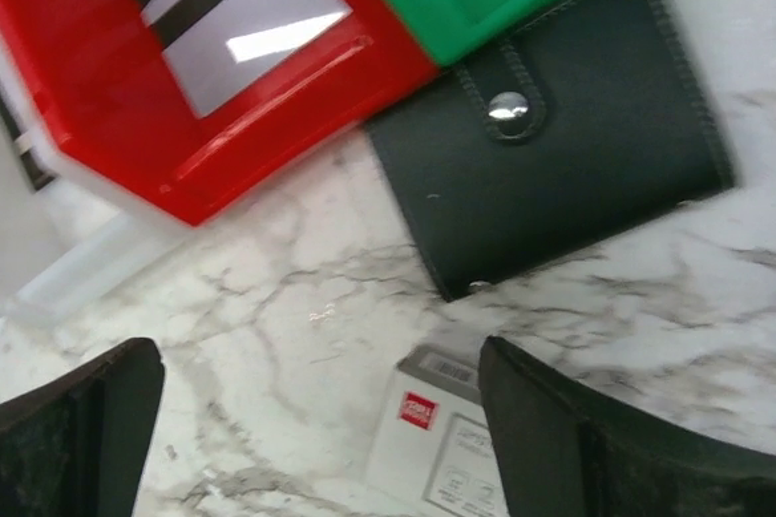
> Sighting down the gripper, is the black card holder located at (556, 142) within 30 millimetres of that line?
no
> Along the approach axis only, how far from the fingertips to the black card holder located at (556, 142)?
about 72 millimetres
